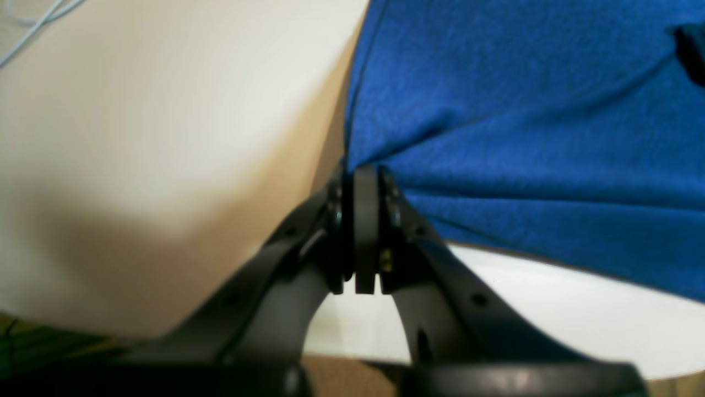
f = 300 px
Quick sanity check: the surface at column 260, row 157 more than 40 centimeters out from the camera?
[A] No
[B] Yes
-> A
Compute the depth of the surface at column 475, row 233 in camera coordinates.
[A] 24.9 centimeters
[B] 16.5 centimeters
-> B
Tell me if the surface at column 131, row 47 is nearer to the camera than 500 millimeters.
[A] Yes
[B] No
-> A
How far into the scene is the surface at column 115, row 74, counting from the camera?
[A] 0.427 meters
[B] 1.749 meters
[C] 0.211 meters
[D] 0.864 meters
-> C
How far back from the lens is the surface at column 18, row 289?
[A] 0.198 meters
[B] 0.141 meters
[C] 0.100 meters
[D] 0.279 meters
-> A
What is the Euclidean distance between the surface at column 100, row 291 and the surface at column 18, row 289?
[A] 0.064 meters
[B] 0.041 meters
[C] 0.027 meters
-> A
